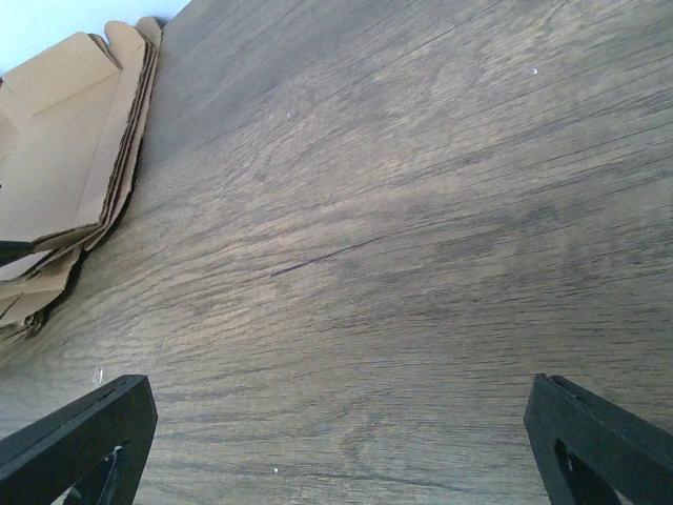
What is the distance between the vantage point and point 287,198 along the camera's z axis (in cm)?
25.5

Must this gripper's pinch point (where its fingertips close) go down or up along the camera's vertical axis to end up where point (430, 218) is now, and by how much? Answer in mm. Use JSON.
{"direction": "up", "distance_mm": 50}

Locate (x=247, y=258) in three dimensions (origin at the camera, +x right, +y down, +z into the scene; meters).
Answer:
(-0.055, 0.004, 0.259)

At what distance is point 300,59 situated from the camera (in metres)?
0.300

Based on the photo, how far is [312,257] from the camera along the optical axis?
22.4cm

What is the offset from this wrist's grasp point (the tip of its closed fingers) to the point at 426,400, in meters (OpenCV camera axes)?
(0.035, 0.024, 0.066)

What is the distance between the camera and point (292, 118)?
0.280m

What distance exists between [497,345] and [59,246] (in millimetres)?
395

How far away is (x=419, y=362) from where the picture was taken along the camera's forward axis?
0.550 feet

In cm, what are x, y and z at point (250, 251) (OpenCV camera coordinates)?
(-5.3, 0.0, 25.9)

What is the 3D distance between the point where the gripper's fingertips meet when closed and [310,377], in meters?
0.107

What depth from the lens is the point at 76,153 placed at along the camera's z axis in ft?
1.577

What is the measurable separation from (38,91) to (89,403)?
65.1 cm

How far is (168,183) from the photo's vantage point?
1.189 ft

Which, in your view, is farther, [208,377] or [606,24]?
[208,377]

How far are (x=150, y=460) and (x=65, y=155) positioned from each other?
15.89 inches

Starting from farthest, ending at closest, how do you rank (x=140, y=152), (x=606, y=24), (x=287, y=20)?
(x=140, y=152)
(x=287, y=20)
(x=606, y=24)

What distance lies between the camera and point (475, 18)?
0.692 feet

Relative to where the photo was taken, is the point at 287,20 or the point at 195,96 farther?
the point at 195,96

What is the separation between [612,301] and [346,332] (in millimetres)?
108

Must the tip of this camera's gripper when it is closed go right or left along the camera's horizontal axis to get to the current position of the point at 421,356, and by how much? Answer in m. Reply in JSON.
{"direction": "right", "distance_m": 0.034}

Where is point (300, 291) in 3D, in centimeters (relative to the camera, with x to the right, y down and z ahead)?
(-1.8, 2.1, 22.1)

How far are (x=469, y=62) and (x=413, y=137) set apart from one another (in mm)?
45

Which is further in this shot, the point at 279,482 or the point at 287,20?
the point at 287,20

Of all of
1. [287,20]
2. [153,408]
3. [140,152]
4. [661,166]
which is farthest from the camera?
[140,152]

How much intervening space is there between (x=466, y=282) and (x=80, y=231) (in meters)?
0.358

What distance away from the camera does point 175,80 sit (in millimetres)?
437
